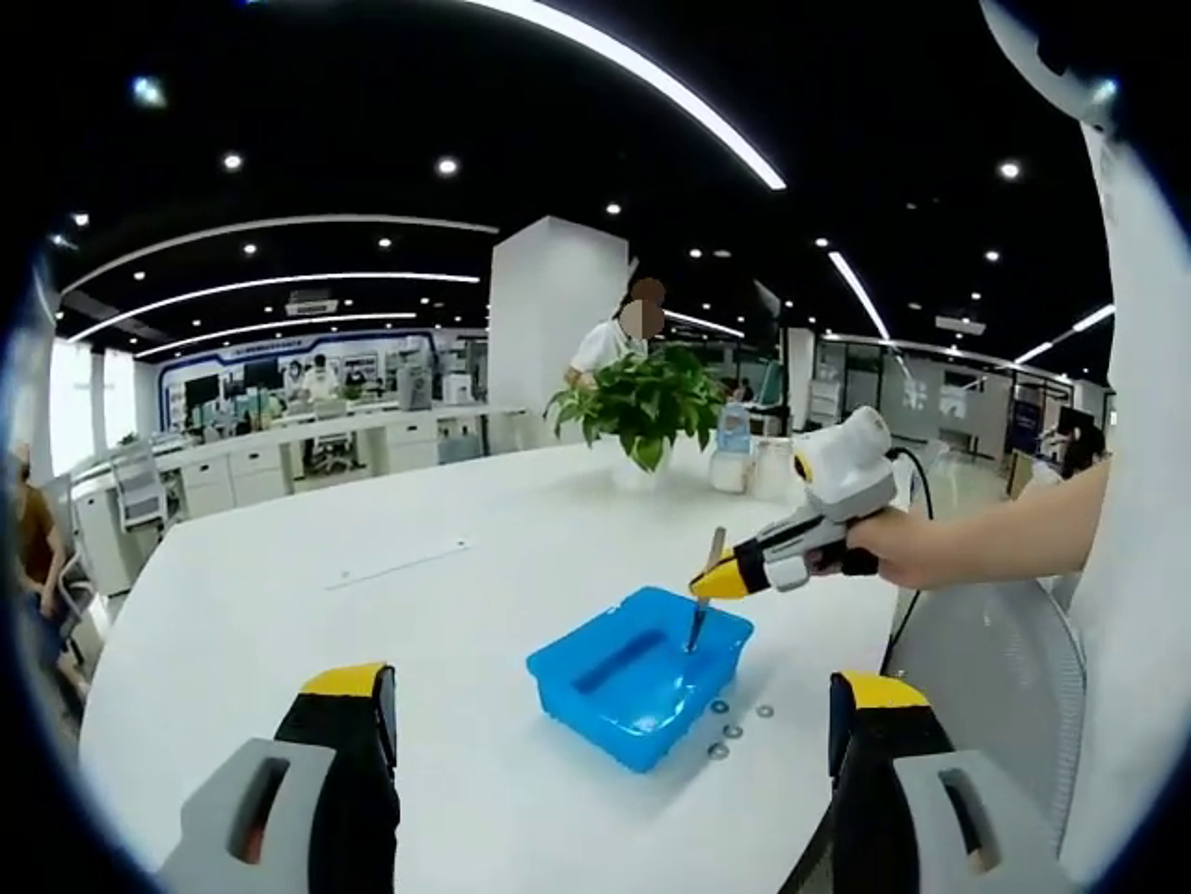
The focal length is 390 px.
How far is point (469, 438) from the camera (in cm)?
370.0
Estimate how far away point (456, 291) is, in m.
4.95
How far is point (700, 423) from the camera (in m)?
0.83
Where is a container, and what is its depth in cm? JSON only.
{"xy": [622, 680], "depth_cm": 32.0}
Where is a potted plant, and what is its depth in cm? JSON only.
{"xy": [655, 399], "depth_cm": 74.7}
